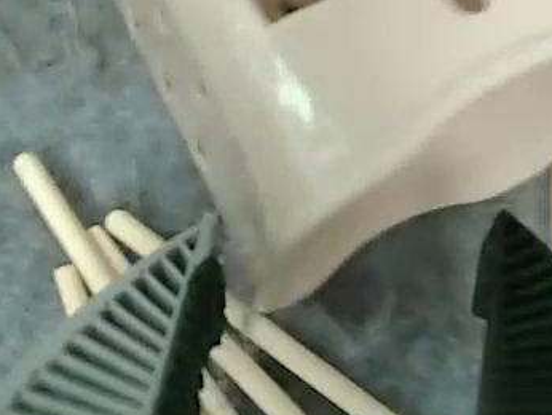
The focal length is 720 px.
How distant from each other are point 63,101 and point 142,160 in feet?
0.073

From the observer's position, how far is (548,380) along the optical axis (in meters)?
0.091

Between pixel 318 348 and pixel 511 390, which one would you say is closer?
pixel 511 390

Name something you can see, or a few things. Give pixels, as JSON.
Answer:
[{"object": "basket", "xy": [543, 7]}]

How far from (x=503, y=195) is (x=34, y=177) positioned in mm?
99

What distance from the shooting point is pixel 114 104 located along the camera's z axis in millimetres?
162

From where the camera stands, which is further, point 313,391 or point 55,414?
point 313,391

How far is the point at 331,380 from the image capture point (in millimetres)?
141

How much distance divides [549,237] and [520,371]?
70 millimetres

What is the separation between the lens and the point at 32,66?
0.162 m

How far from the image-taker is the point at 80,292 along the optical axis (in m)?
0.144

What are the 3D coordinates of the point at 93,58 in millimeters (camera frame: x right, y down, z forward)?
(-42, -34, 164)

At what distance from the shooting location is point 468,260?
15.1 cm

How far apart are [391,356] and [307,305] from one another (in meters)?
0.019

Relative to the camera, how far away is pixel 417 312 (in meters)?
0.147

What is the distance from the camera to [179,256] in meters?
0.122

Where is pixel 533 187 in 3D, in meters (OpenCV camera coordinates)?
(0.056, -0.004, 0.156)
